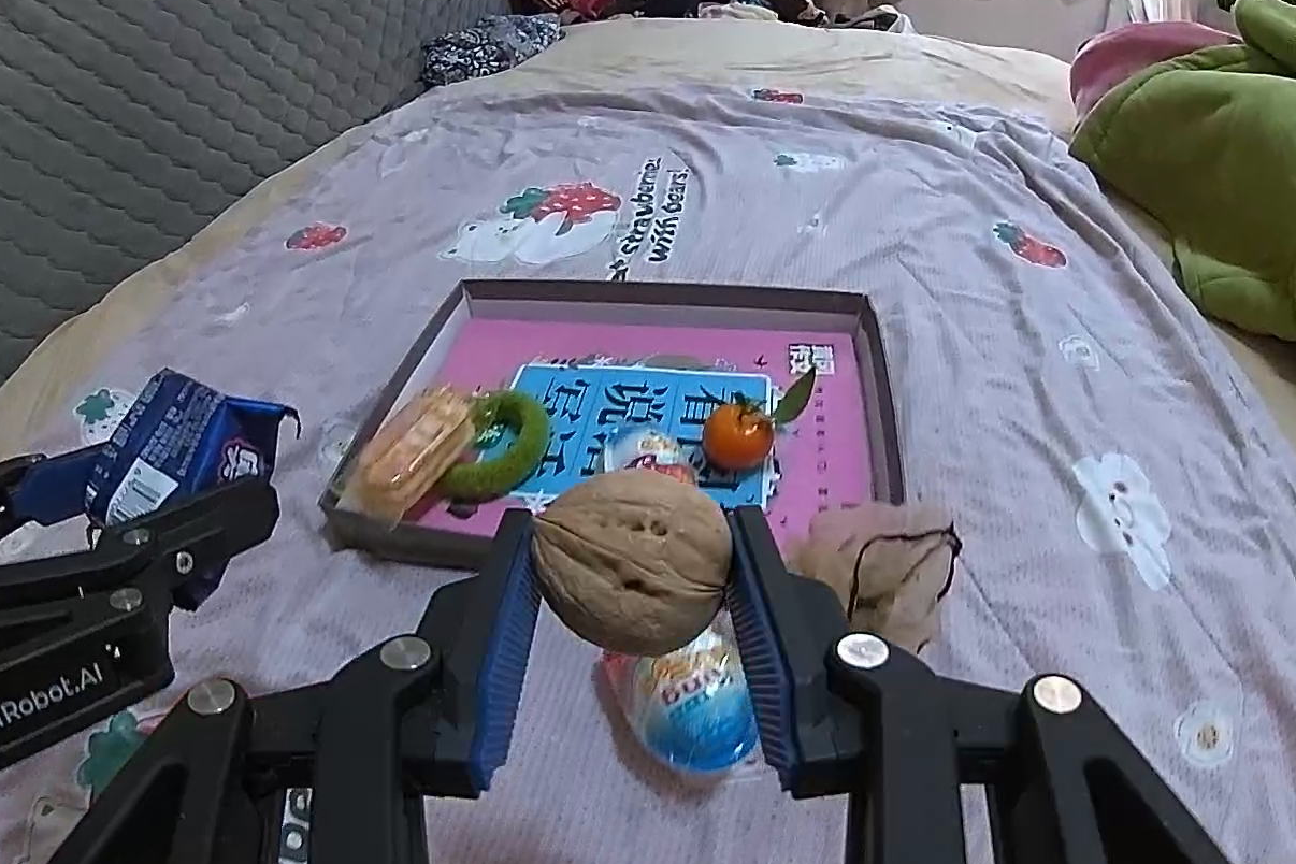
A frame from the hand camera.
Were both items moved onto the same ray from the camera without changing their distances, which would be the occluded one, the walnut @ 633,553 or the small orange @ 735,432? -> the small orange
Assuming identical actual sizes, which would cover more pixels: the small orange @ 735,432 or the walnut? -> the walnut
